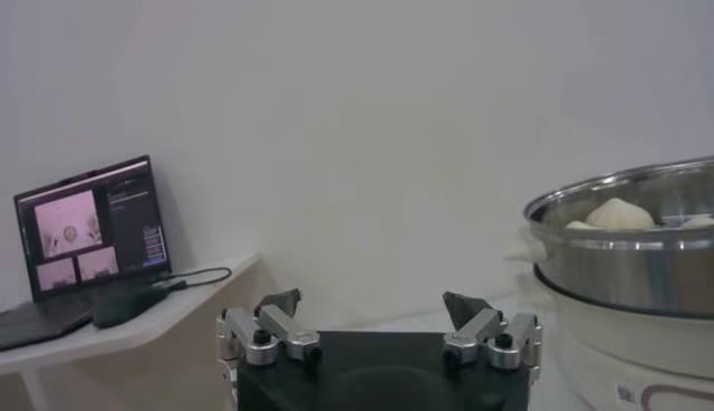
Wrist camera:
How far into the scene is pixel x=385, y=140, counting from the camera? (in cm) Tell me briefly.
Looks like 72.4 centimeters.
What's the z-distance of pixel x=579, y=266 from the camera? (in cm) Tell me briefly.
I'd estimate 35.2 centimeters.
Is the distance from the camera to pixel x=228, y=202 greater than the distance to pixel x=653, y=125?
Yep
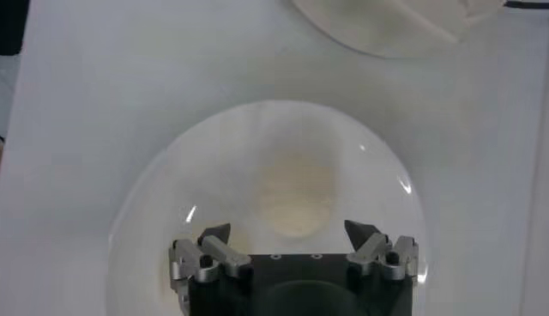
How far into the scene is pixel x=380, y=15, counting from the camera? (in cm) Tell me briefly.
Looks like 22.9 centimeters.
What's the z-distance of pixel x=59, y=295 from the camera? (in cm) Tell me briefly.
I'd estimate 23.4 centimeters.
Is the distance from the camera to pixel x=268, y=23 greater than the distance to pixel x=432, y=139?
Nope
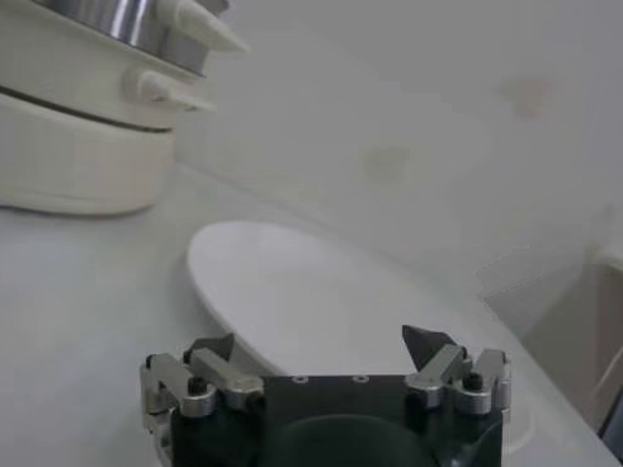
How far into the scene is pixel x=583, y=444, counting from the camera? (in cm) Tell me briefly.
Looks like 36.9 centimeters.
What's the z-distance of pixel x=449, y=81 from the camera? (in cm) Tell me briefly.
I'd estimate 65.6 centimeters.
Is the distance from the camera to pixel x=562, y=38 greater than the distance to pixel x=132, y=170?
Yep
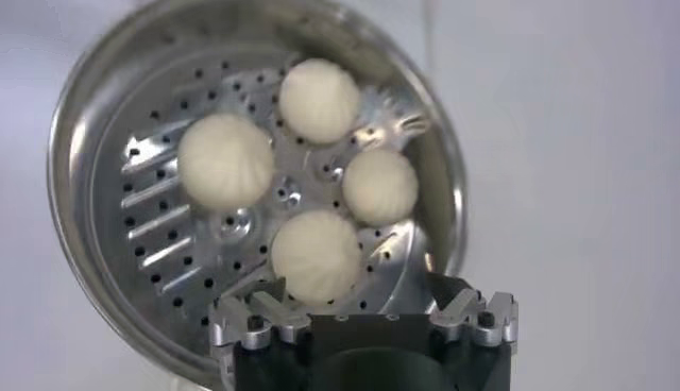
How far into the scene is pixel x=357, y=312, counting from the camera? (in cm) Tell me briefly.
Looks like 31.5 centimeters.
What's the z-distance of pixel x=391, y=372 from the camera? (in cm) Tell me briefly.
I'd estimate 12.9 centimeters.
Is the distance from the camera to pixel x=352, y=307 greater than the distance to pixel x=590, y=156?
Nope
